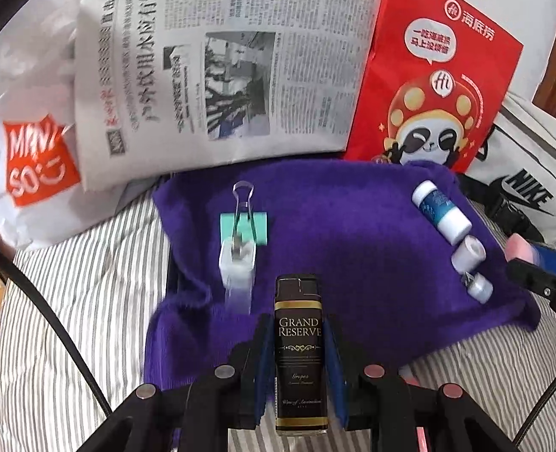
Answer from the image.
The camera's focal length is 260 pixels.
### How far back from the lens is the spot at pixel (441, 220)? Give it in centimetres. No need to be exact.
Estimated at 25 cm.

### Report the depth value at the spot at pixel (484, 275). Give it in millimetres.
212 mm, roughly.

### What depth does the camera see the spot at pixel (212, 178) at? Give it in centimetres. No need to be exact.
Somewhere near 25 cm.

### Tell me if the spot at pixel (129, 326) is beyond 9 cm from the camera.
yes

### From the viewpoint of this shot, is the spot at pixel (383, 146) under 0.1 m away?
no

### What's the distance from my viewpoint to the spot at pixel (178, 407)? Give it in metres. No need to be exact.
Somewhere near 0.06 m.

